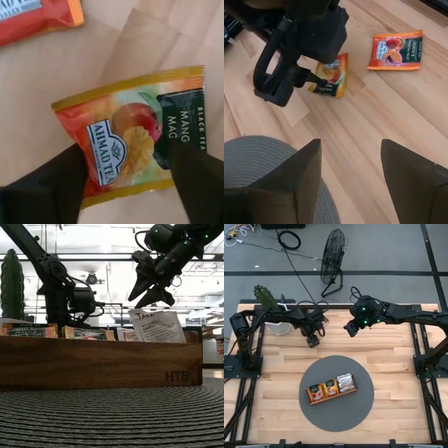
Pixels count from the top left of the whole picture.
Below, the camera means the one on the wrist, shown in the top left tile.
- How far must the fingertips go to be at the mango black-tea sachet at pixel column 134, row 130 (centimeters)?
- Estimated at 1.9 cm.
